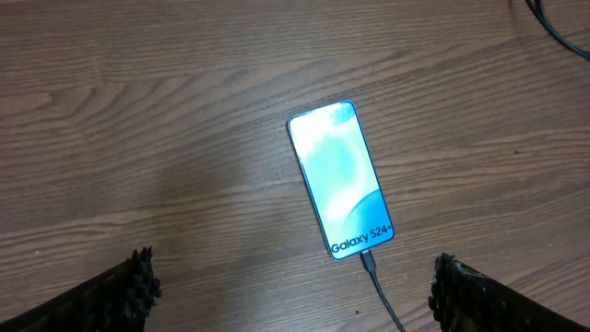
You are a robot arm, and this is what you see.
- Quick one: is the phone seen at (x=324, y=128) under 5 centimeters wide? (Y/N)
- N
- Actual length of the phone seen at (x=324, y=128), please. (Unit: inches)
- 6.2 inches
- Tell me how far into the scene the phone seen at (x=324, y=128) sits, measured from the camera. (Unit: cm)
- 31.5 centimeters
